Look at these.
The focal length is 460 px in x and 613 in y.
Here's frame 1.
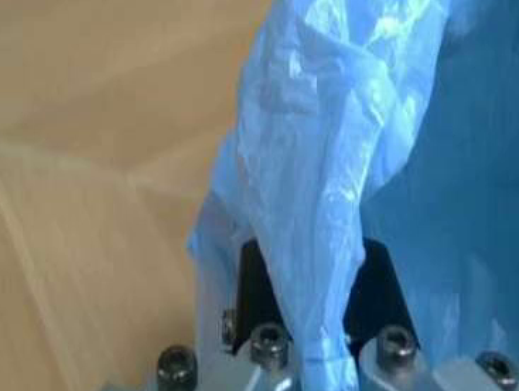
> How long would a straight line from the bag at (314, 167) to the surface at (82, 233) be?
~48.0 cm
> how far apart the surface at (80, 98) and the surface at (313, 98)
~59.5 cm
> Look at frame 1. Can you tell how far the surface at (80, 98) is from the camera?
~63.1 cm
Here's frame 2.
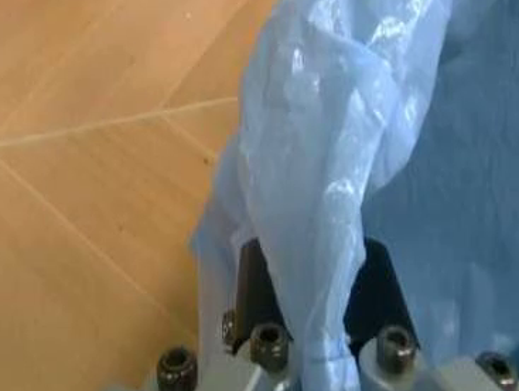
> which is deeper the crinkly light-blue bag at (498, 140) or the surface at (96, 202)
the surface at (96, 202)
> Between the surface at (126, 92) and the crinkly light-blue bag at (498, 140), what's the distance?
~44.4 cm
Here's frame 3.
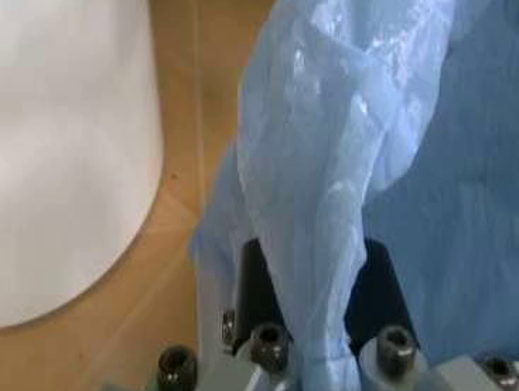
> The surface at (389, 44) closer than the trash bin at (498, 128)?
yes
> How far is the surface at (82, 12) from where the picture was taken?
~32.3 cm
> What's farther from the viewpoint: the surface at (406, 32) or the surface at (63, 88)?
the surface at (63, 88)
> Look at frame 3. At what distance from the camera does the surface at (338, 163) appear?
~9.7 cm
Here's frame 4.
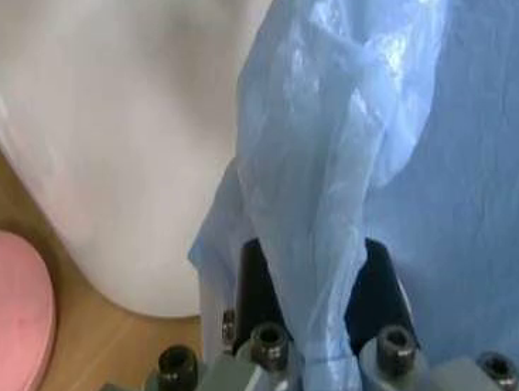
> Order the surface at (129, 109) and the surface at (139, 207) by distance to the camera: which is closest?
the surface at (129, 109)
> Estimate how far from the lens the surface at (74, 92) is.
~30.0 cm
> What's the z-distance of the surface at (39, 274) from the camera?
~52.2 cm
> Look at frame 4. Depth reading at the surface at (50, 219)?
~45.7 cm
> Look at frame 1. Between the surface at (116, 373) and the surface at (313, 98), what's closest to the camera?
the surface at (313, 98)
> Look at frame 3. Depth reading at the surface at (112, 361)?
~45.2 cm
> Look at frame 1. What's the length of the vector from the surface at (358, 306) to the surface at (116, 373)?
~39.5 cm
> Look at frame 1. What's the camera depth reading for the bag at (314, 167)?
~9.6 cm
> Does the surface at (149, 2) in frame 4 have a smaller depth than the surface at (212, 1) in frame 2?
yes
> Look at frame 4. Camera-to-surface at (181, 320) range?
~51.4 cm
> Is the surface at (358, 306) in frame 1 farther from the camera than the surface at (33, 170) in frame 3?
no
